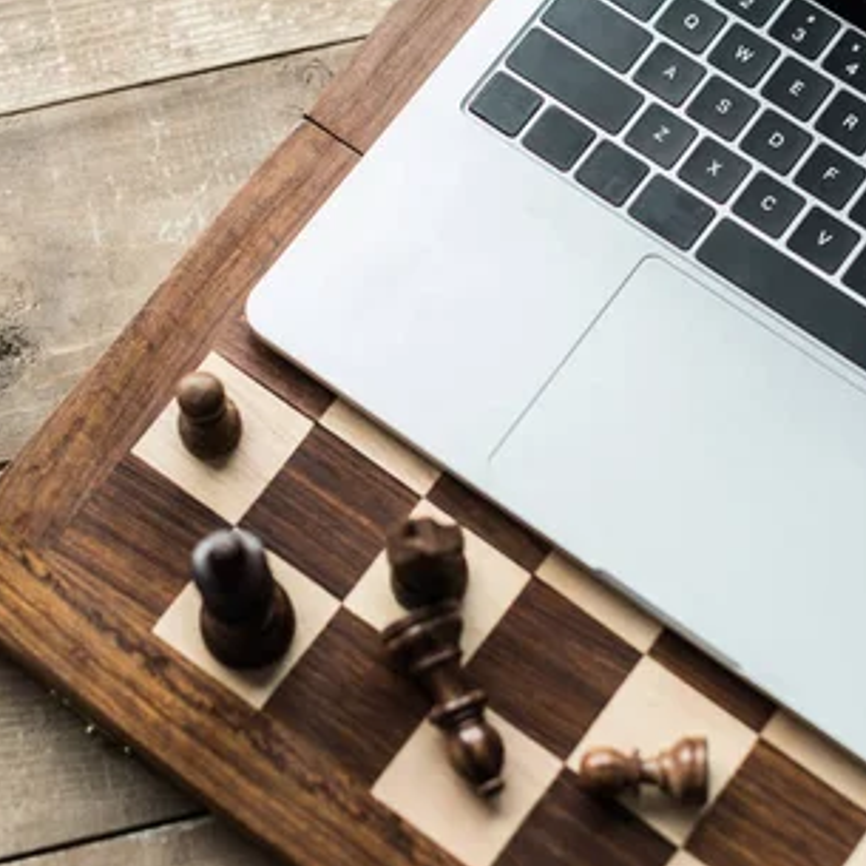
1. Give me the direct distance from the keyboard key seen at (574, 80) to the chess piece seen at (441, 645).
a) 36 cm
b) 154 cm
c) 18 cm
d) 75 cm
c
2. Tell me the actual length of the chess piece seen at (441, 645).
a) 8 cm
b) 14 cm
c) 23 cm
a
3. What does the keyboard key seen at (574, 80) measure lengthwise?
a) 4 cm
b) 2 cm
a
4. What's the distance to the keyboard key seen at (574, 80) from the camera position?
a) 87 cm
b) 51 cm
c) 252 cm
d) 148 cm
a
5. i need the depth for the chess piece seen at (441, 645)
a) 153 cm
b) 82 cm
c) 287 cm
b
